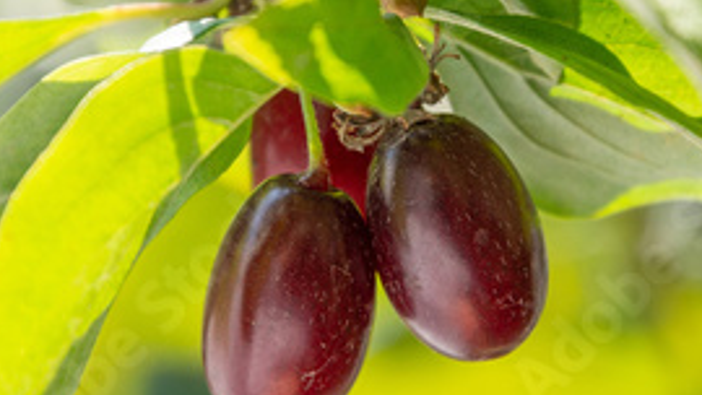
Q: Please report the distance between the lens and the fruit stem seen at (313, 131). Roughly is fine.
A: 199 mm.
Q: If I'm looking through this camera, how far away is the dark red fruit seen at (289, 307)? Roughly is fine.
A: 196 mm.
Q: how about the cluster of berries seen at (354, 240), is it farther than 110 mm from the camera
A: Yep.
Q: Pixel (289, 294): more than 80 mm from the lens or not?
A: Yep.
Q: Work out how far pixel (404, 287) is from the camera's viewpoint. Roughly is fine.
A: 197 mm.
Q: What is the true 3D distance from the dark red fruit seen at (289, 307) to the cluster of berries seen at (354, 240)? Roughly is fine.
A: 9 mm.
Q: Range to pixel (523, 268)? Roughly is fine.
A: 198 mm.
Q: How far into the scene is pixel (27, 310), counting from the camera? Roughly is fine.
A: 182 mm.
